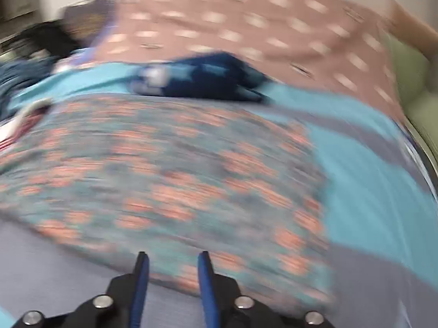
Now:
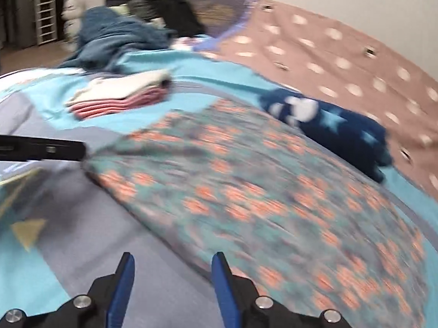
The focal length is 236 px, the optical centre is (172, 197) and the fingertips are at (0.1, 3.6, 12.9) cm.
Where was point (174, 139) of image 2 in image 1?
[23, 152]
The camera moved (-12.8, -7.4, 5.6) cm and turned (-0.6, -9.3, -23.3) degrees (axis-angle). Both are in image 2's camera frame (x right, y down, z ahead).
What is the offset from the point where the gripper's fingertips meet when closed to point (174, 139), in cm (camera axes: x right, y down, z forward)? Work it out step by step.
In image 1: (23, 152)
Lens distortion: too large to triangulate
Depth by eye: about 26.6 cm
Right of the camera: about 0.2 cm
Down from the camera: about -6.7 cm
From the fingertips = (right, down, depth) - fingertips = (0.2, -6.7, 26.6) - (0.1, 3.6, 12.9) = (0.1, -10.3, 13.7) cm
Between the fingers? no
